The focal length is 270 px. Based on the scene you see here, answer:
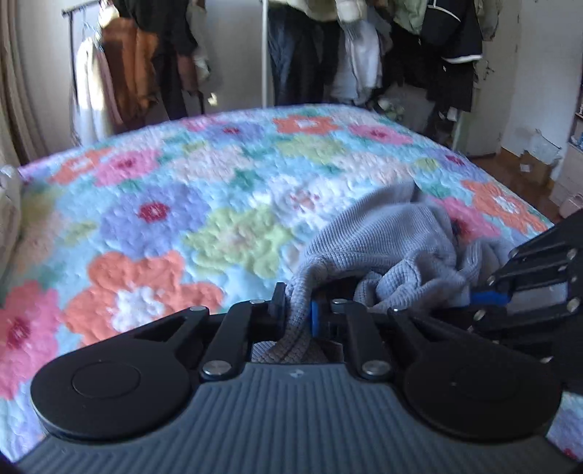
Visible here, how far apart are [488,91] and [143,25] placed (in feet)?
8.756

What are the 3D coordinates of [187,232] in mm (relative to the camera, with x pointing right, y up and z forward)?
(-129, -7, 310)

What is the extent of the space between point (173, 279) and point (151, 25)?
93.8 centimetres

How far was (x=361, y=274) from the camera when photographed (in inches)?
6.02

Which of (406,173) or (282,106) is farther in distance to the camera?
(282,106)

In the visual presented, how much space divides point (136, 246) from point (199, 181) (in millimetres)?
159

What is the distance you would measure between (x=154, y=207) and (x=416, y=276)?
34.2 centimetres

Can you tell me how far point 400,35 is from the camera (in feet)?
3.387

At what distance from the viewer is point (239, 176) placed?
425mm

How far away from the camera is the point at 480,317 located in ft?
0.434

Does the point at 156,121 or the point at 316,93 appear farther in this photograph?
the point at 316,93

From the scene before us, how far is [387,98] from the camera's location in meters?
1.345

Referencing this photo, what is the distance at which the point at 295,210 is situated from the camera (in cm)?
35.5

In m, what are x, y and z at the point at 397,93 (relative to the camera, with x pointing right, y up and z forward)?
(0.589, 0.769, 1.359)

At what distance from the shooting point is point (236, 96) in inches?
48.38

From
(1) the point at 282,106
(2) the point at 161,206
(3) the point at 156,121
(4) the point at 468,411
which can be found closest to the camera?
(4) the point at 468,411

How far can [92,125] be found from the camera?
2.385 feet

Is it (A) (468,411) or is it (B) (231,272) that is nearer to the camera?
(A) (468,411)

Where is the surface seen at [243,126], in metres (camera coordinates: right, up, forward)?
(-0.128, 0.246, 0.633)

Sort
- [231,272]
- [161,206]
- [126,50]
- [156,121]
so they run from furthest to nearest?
[156,121]
[126,50]
[161,206]
[231,272]

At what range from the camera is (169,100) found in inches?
33.94

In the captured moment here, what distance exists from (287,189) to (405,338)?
33.5cm

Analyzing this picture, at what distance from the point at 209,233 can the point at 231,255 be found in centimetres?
4.8
